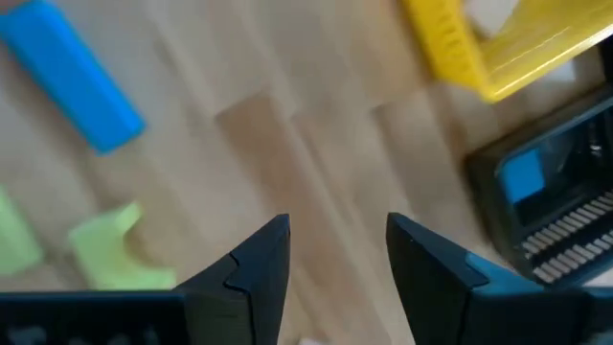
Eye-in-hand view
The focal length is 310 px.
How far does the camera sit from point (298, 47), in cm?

About 19.3 cm

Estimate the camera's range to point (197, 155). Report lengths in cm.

About 19.5 cm

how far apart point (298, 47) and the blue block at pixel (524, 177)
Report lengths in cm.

About 20.4 cm

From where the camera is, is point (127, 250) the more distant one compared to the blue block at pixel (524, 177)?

No

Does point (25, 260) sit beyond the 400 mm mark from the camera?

No

